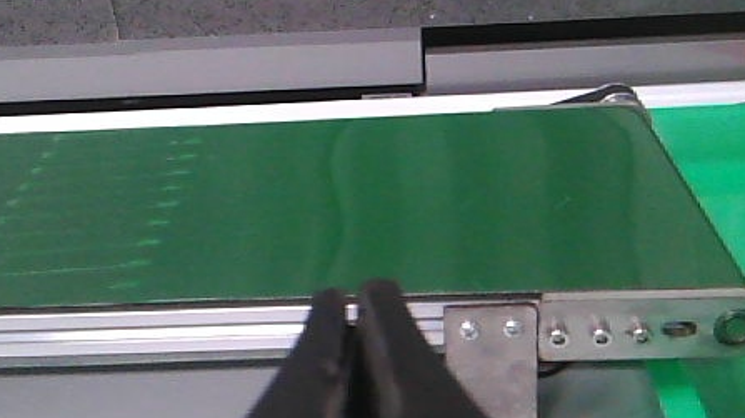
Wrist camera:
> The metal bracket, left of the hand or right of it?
right
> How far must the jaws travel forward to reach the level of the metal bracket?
15.2 centimetres
